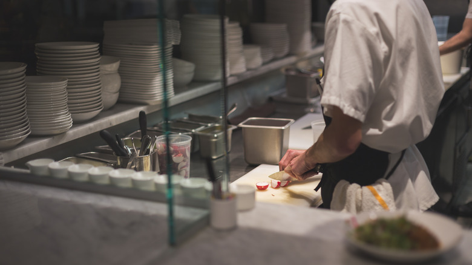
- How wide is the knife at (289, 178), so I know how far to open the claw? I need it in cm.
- The knife at (289, 178): about 4.7 centimetres.
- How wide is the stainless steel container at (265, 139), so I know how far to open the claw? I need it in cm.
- The stainless steel container at (265, 139): about 19.0 centimetres.
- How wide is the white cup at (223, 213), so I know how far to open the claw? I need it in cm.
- The white cup at (223, 213): about 6.1 centimetres.
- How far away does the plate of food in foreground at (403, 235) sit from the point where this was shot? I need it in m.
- Estimated at 1.541 metres.
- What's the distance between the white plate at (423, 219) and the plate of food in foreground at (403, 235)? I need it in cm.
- Around 11.9 centimetres.
